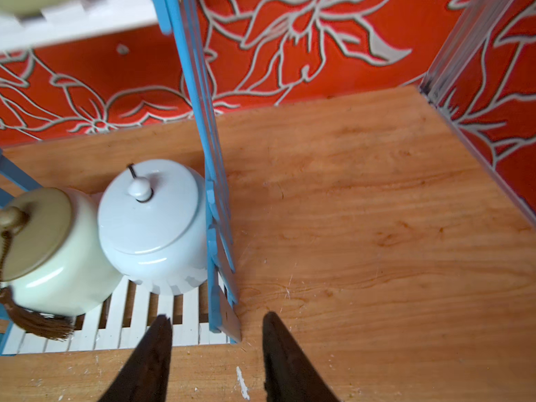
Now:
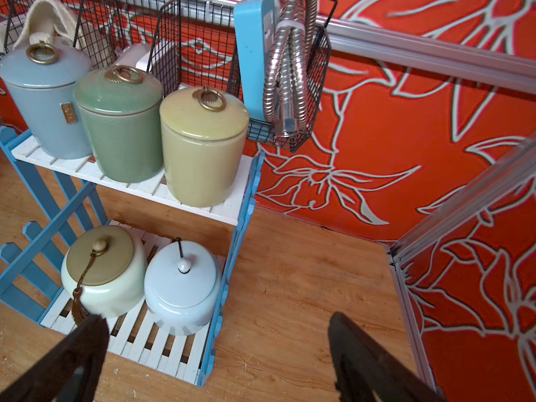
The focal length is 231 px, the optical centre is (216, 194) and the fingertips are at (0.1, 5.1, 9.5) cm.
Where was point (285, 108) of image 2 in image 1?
out of view
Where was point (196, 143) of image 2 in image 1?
out of view
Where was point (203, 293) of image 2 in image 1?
[185, 217]
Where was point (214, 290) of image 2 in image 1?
[200, 207]
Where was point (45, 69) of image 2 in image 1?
out of view
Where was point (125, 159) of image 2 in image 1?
out of view
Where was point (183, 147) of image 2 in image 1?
out of view
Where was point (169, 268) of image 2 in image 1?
[123, 204]
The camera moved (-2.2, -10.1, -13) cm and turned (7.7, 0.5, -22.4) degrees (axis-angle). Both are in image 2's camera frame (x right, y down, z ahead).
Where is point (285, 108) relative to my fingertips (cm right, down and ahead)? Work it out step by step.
Same point in image 1: out of view, so can't triangulate
Estimated depth ~ 23.3 cm
Right of the camera ~ 7.0 cm
Down from the camera ~ -8.1 cm
From the fingertips = (right, down, depth) - fingertips = (7.0, -8.1, 23.3) - (0.1, 5.1, 9.5) = (6.9, -13.2, 13.8) cm
Would closing now pinch that exact spot? no
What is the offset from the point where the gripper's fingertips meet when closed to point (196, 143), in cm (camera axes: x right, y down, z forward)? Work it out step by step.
Same point in image 1: out of view, so can't triangulate
Estimated depth ~ 18.4 cm
Right of the camera ~ -1.6 cm
Down from the camera ~ -3.8 cm
From the fingertips = (right, down, depth) - fingertips = (-1.6, -3.8, 18.4) - (0.1, 5.1, 9.5) = (-1.7, -8.9, 8.9) cm
Would closing now pinch that exact spot? no
